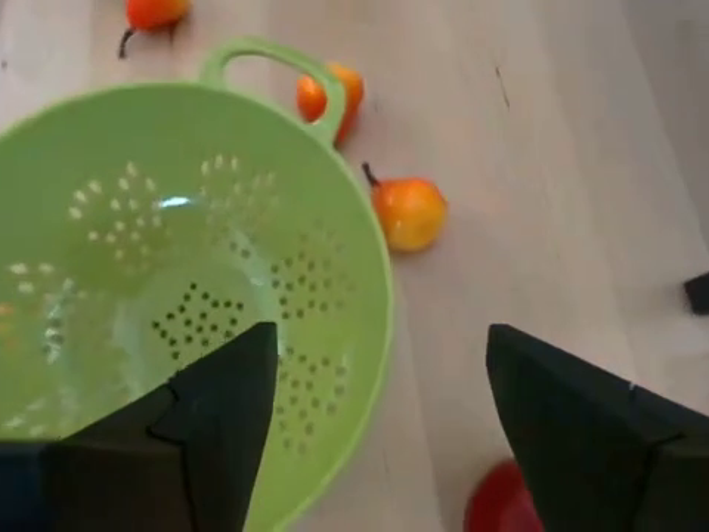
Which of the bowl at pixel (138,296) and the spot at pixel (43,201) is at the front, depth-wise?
the spot at pixel (43,201)
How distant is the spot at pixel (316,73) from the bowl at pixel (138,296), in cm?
~11.8 centimetres
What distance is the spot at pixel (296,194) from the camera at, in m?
~0.172 metres
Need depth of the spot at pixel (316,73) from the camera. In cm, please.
~15.5 centimetres
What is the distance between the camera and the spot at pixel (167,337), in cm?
~19.9 centimetres
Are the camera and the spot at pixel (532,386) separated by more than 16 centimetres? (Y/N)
N
